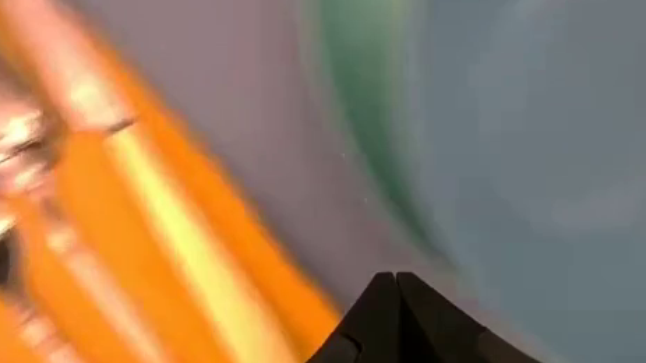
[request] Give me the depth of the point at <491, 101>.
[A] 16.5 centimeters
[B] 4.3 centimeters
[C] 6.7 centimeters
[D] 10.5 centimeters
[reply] A
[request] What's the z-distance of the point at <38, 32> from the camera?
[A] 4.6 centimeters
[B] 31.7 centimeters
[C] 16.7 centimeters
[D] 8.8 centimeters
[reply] C
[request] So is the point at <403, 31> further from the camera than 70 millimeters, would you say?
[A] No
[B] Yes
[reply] B
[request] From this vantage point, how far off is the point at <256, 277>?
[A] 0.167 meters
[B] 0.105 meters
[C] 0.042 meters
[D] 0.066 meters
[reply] A
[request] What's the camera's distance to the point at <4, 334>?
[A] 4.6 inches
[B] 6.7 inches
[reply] B
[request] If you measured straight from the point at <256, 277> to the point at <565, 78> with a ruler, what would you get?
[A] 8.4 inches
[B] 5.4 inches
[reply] B
